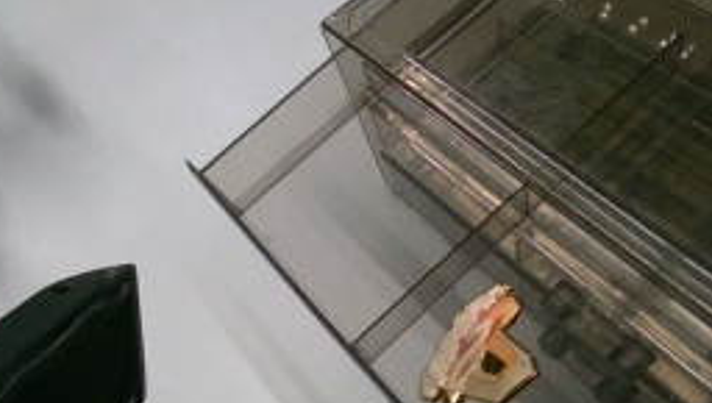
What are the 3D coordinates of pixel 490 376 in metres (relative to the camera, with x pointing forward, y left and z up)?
(0.147, -0.034, -0.044)

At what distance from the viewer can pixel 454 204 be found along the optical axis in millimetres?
219

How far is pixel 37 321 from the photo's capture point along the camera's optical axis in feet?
0.22

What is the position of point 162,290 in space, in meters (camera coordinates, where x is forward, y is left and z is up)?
(0.292, 0.093, -0.043)

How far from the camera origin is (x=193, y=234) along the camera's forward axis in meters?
0.30

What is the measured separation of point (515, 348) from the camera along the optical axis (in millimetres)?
148

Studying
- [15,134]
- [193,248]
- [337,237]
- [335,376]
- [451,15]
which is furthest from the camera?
[15,134]

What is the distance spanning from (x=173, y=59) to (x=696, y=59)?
0.29 metres

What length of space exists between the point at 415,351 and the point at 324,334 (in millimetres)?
41

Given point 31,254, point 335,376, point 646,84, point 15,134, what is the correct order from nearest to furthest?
point 646,84
point 335,376
point 31,254
point 15,134

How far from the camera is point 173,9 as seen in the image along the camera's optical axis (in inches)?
15.70

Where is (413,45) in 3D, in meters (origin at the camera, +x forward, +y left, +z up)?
(0.213, -0.020, 0.054)

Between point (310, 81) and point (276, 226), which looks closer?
point (310, 81)

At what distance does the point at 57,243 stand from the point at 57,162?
0.06 metres

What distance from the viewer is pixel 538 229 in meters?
0.17

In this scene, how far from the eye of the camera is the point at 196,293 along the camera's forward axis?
286 millimetres

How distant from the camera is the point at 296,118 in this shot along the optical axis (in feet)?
0.65

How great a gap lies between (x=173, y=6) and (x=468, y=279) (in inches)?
12.20

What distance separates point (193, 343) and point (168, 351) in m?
0.01

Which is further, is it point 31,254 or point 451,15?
point 31,254

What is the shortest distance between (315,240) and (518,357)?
0.488 feet

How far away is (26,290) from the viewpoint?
317 mm

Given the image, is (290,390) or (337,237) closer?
(290,390)
